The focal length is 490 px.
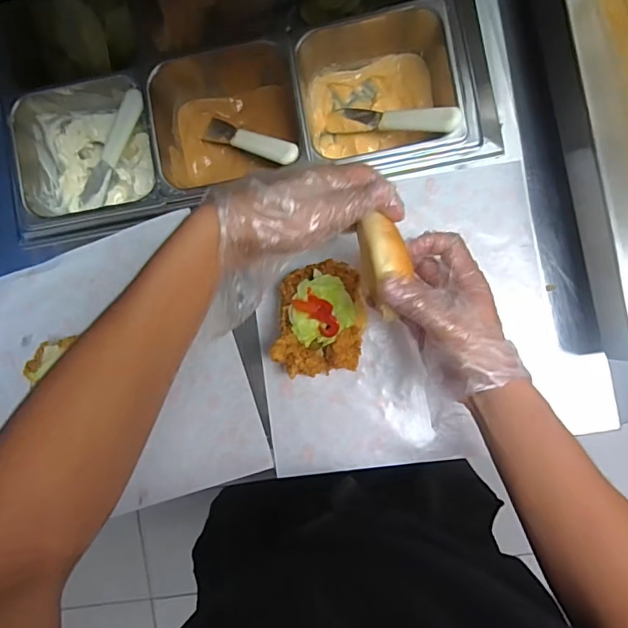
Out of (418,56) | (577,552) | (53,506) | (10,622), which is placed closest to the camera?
(10,622)

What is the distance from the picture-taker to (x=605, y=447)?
140.0 cm

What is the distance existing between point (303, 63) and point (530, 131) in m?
0.269

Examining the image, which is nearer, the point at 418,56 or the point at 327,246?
the point at 327,246

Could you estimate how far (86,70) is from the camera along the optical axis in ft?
1.813

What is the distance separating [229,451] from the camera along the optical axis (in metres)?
0.535

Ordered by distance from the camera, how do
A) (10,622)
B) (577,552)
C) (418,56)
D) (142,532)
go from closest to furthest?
(10,622) < (577,552) < (418,56) < (142,532)

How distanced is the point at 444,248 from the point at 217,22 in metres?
0.449

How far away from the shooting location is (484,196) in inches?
20.77

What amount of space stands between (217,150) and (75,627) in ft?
4.364

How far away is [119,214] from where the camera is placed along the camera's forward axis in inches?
21.21

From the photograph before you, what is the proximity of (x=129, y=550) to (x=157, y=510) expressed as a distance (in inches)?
4.66

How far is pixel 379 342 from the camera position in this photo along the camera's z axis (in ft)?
1.726

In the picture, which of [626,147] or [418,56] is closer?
[626,147]

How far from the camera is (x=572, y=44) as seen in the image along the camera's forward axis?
0.453 meters

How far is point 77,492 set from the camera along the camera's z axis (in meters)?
0.281

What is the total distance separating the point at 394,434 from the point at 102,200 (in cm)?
45.4

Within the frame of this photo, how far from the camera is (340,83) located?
1.986ft

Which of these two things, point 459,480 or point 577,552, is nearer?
point 577,552

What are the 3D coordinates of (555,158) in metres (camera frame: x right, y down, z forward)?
(0.249, -0.161, 0.512)

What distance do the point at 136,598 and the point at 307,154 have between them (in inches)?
49.97

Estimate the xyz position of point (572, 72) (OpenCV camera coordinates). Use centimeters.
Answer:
(23.8, -22.3, 45.8)

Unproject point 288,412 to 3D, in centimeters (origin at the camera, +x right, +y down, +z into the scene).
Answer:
(-2.8, 10.8, 53.5)
